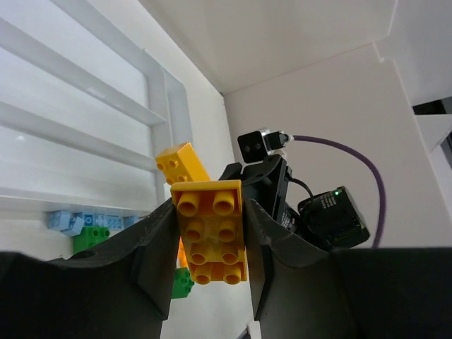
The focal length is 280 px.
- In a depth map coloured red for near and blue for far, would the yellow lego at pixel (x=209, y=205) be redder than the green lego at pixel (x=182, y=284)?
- Yes.
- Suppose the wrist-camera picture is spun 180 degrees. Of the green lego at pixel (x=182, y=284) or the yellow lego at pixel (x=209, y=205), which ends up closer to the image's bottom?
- The yellow lego.
